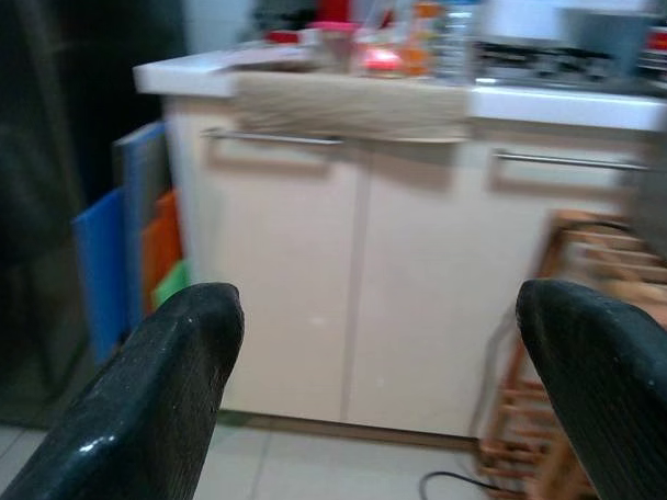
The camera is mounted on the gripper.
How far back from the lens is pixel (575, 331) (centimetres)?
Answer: 7.8 centimetres
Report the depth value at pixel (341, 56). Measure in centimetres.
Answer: 65.6 centimetres
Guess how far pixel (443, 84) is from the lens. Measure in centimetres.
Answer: 60.9 centimetres
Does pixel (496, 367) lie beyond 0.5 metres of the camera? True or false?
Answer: true
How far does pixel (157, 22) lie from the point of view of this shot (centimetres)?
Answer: 90.4 centimetres
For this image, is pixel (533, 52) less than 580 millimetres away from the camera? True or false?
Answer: false
